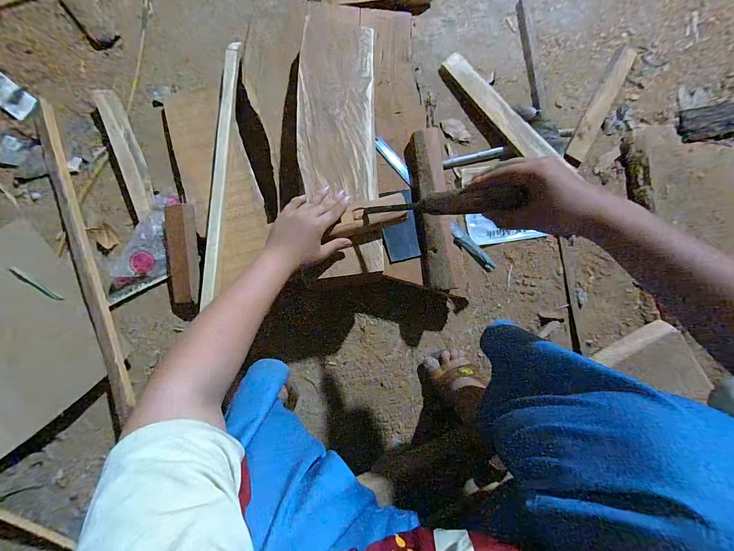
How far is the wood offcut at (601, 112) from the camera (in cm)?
68.5
